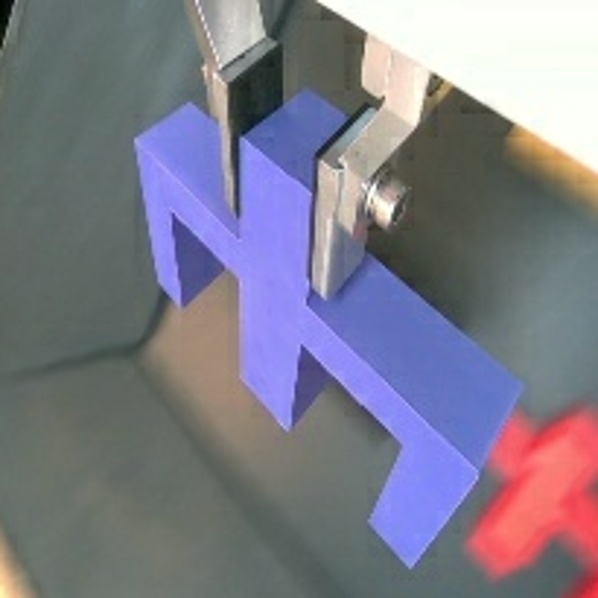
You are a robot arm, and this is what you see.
<question>I'm wondering how far the point at [132, 13] is from the point at [462, 514]. Use inches. Number only.</question>
<answer>17.7</answer>
<question>does the point at [24, 77] sit closer to the lens than the point at [234, 59] does
Reply YES or NO.</question>
<answer>NO</answer>
<question>Find the distance between the point at [462, 514] and the camera. Use inches. Number only.</question>
<answer>15.6</answer>
<question>How far away does the point at [103, 42] sit from the point where this was shot, in inches? Number only.</question>
<answer>16.4</answer>
<question>Estimate how far the point at [357, 415] lies from the point at [103, 42] in the physical scene. Use inches. Number only.</question>
<answer>13.9</answer>
<question>In this picture, how far from the camera is the point at [351, 555], in inches? Number only.</question>
<answer>17.1</answer>
<question>Give me the range from the camera to the point at [357, 415]. Use inches. Number only.</question>
<answer>17.0</answer>
